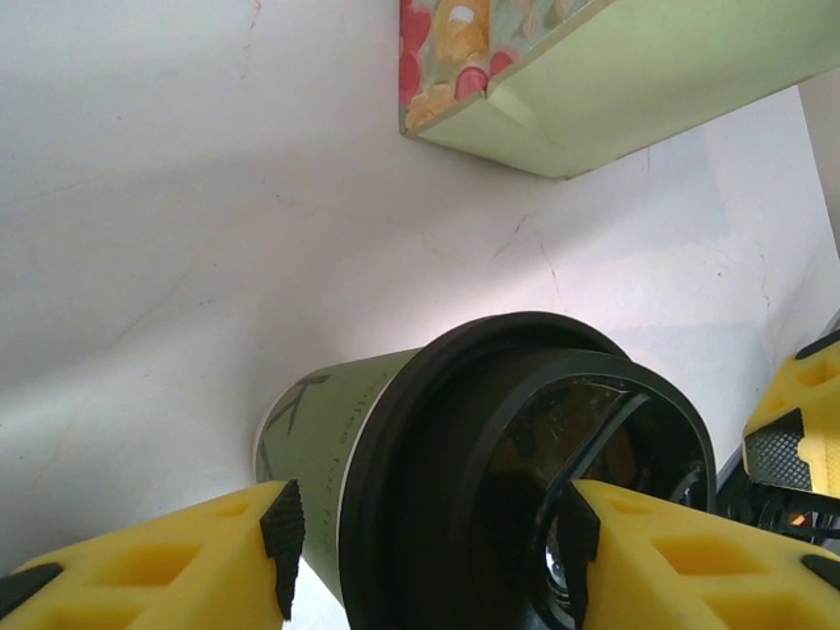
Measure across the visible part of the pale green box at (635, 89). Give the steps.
Real size ≈ 15.3 cm
Edges: (399, 89), (782, 89)
Apparent size = 782 - 399 = 383 px
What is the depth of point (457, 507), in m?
0.084
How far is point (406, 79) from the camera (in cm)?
23.3
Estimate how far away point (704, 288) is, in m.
0.383
